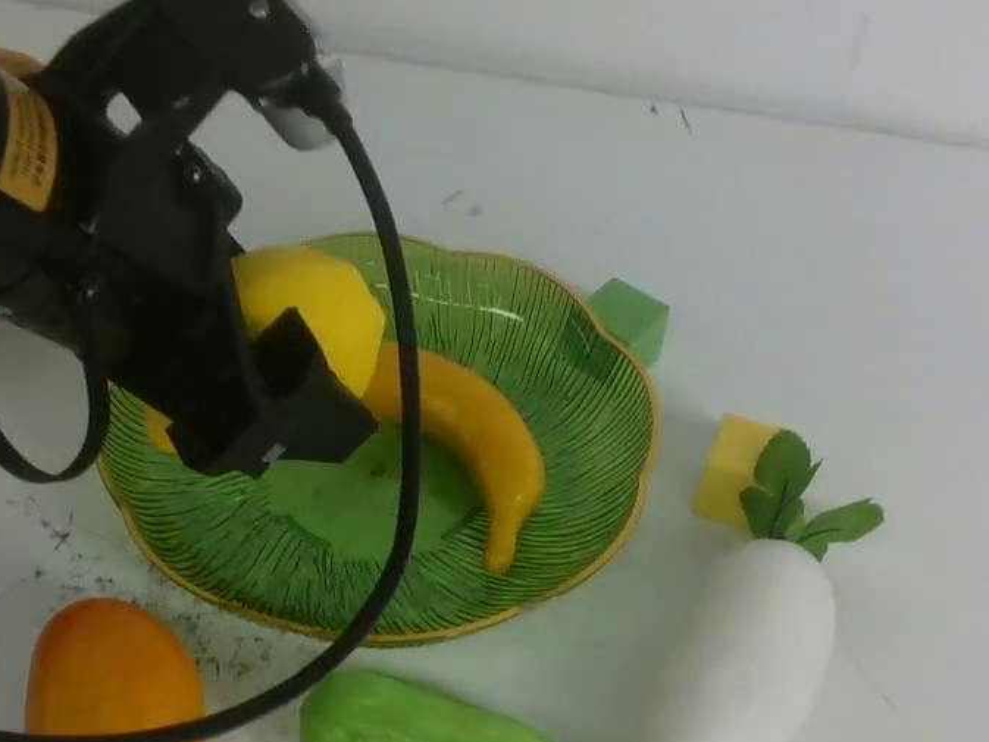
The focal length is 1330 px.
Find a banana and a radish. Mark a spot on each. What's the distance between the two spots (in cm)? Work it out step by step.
Banana: pixel (472, 423), depth ≈ 58.3 cm
Radish: pixel (747, 663), depth ≈ 49.4 cm
Difference across the image ≈ 13.7 cm
Depth difference = 58.3 − 49.4 = 8.9 cm
Distance = √(difference across the image² + depth difference²) = √(13.7² + 8.9²) = 16.3 cm
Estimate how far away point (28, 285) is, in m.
0.349
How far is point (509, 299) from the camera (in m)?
0.649
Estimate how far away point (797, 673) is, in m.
0.498
